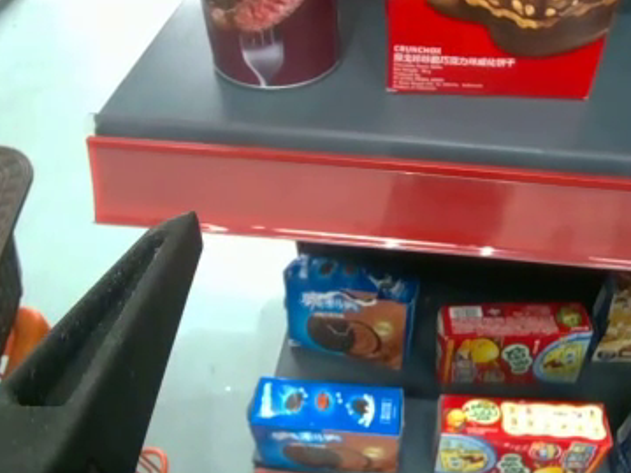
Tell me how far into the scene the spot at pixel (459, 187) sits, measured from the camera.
24.3 cm
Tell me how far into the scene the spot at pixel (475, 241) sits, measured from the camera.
25.4 cm
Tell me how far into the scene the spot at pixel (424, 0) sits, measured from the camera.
24.0 cm
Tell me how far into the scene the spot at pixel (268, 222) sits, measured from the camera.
26.9 cm
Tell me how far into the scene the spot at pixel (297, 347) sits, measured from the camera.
65.4 cm
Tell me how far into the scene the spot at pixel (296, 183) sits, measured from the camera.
25.8 cm
